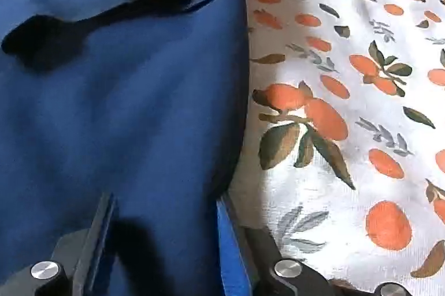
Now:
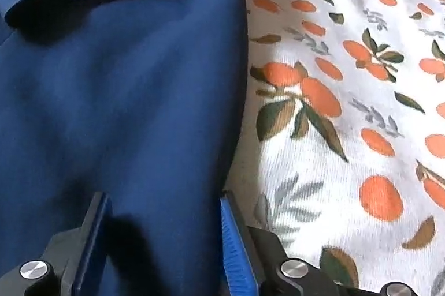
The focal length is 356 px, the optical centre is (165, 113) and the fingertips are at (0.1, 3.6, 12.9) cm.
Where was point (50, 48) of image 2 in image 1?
[49, 75]
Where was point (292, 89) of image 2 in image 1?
[296, 112]
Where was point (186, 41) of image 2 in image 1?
[187, 63]
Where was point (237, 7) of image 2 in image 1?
[238, 25]
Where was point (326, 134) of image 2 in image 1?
[331, 159]
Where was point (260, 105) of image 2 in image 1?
[263, 130]
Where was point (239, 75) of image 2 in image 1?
[240, 94]
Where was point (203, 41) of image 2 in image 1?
[203, 61]
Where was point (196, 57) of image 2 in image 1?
[196, 78]
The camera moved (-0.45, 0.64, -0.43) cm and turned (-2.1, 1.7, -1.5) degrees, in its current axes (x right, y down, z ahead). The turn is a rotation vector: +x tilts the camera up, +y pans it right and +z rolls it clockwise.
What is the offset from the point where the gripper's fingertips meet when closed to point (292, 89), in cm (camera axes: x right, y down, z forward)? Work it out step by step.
In image 1: (296, 112)
Lens distortion: too large to triangulate
Depth: about 15.3 cm
Right of the camera: about 5.7 cm
Down from the camera: about -1.1 cm
From the fingertips = (right, down, depth) - fingertips = (5.7, -1.1, 15.3) - (0.1, 3.6, 12.9) = (5.6, -4.7, 2.4) cm
Between the fingers? no
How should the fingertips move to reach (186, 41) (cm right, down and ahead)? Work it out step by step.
In image 1: (187, 63)
Lens distortion: small
Without the rotation = (187, 63) rotated by (2.1, -1.7, 1.5) degrees = (178, 50)
Parallax in y = 50 - 41 = 9 px, too small to triangulate
Depth: about 16.4 cm
Right of the camera = (x - centre x) * depth / focal length = (186 - 165) * 16.4 / 356 = 1.0 cm
Down from the camera = (y - centre y) * depth / focal length = (41 - 113) * 16.4 / 356 = -3.3 cm
From the fingertips = (right, down, depth) - fingertips = (1.0, -3.3, 16.4) - (0.1, 3.6, 12.9) = (0.9, -6.9, 3.5) cm
Between the fingers? no
